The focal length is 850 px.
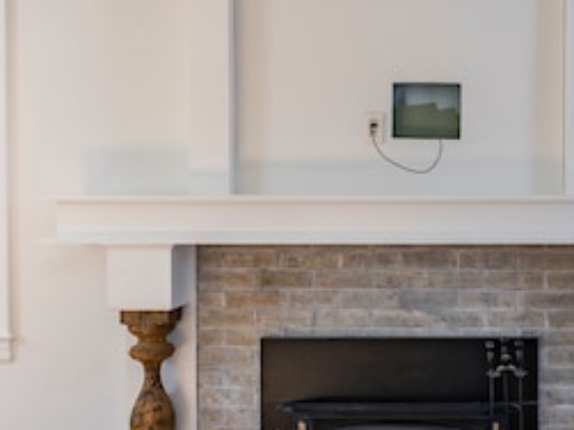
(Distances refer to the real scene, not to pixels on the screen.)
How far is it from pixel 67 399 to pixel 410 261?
1.48 meters

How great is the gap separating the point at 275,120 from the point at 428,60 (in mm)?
631

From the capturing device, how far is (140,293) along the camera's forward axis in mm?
3166

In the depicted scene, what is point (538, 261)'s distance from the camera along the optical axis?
10.5 feet

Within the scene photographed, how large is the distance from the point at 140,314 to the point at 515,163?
1511 mm

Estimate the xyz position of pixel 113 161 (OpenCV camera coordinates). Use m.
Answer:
(-0.67, -0.20, 3.49)

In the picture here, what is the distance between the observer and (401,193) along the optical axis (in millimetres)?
3249

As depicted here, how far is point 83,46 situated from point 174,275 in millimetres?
1003

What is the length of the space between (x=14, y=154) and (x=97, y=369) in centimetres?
91

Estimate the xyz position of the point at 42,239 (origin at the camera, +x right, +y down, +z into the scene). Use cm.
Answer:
(-90, 10, 336)

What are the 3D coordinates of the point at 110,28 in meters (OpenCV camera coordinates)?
(-0.67, -0.71, 3.52)

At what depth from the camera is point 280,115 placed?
3.35 m

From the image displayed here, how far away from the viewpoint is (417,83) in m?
3.27

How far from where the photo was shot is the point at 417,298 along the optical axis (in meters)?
3.26

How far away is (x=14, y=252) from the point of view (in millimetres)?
3546

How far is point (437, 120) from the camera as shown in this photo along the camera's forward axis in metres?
3.24

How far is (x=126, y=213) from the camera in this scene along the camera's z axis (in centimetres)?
316

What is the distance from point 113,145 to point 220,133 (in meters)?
0.48
